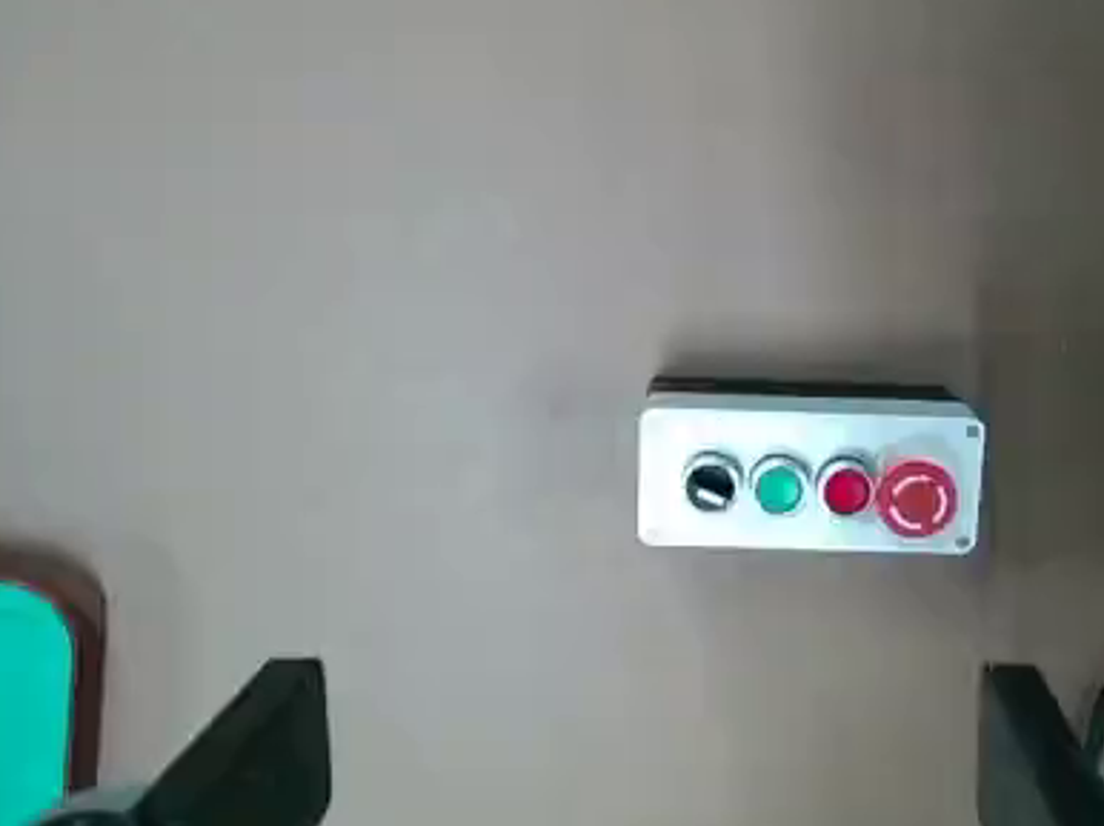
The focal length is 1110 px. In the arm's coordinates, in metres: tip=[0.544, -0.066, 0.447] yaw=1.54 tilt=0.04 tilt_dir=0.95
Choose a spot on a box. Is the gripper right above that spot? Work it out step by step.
Box: at (807, 478)
Where the gripper would land: (689, 291)
Gap right in the picture ≈ 0.058 m
Gap up in the picture ≈ -0.084 m
Picture right, in the arm's axes = (cos(yaw), sin(yaw)) = (cos(1.54), sin(1.54)) = (0.031, 1.000)
Picture up, in the arm's axes = (-sin(yaw), cos(yaw)) = (-1.000, 0.031)
Move = gap right · picture right + gap up · picture up = 0.058 · (0.031, 1.000) + (-0.084) · (-1.000, 0.031) = (0.086, 0.055) m
Target = tip + move = (0.544, -0.066) + (0.086, 0.055) = (0.630, -0.011) m
Length of the move = √(0.086² + 0.055²) = 0.102 m
Lined up (within 0.02 m)? 0.102 ≥ 0.02, so no
